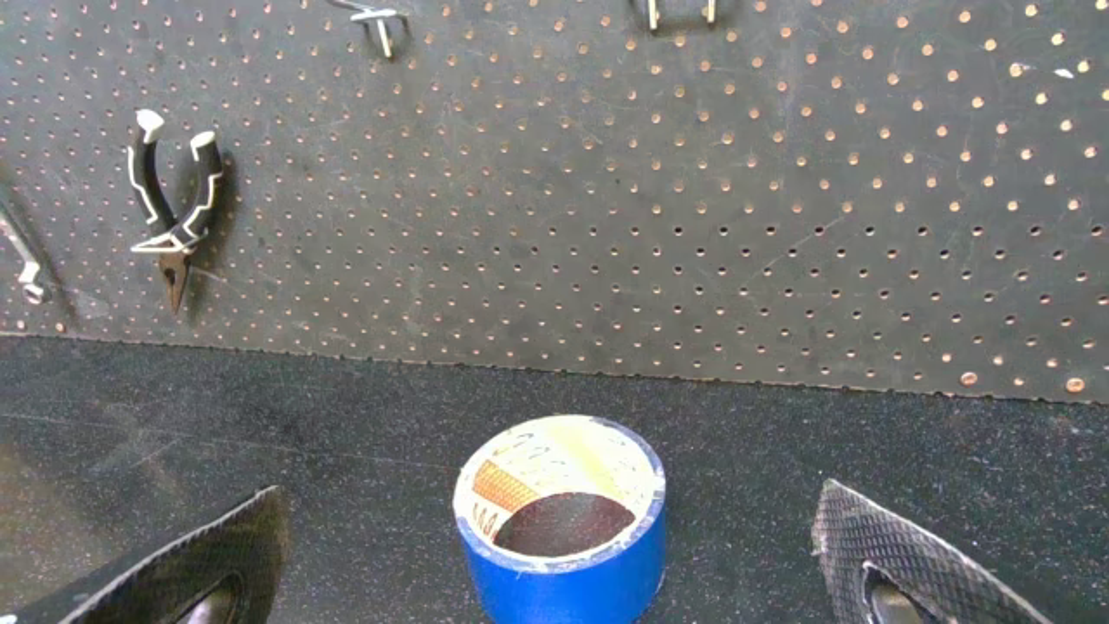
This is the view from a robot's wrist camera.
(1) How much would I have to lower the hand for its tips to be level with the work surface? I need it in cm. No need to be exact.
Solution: 17 cm
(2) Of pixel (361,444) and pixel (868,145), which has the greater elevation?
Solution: pixel (868,145)
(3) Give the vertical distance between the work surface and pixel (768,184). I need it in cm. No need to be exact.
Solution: 14 cm
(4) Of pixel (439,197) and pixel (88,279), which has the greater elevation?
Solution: pixel (439,197)
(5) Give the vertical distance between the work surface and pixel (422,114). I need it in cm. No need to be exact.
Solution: 18 cm
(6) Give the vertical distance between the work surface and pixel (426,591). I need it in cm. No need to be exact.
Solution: 0 cm
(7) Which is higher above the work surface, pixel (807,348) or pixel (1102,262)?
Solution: pixel (1102,262)
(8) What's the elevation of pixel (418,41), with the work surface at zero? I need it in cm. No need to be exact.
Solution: 22 cm
